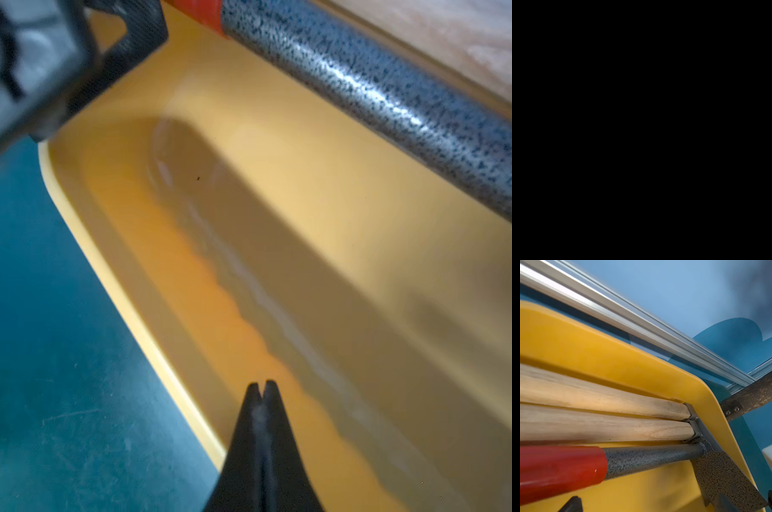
Seen from the wrist camera, the storage box located at (568, 340) sits off the gripper axis vertically, at 62 mm up.
Lining my fingers up with the storage box located at (568, 340) takes a sideways move of 75 mm to the left.
The sideways correction needed to align the end effector with the small hoe located at (644, 459) is 2 mm to the left.
